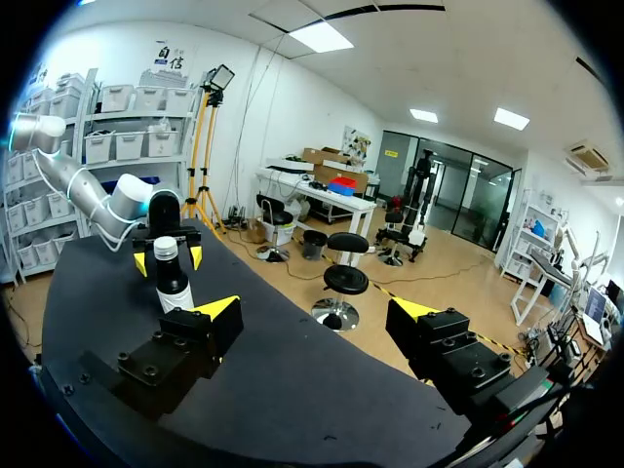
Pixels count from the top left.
> Can you tell how far the spot at pixel (268, 132) is from the camera?
Options: 130 centimeters | 242 centimeters
242 centimeters
> Can you tell how far the spot at pixel (267, 141) is from the camera?
Options: 417 centimeters | 248 centimeters
248 centimeters
> Can you tell how far the spot at pixel (437, 118) is from the camera?
Options: 306 centimeters | 631 centimeters
306 centimeters
> Can you tell how far the spot at pixel (340, 279) is from the camera?
Options: 86 centimeters | 132 centimeters
132 centimeters
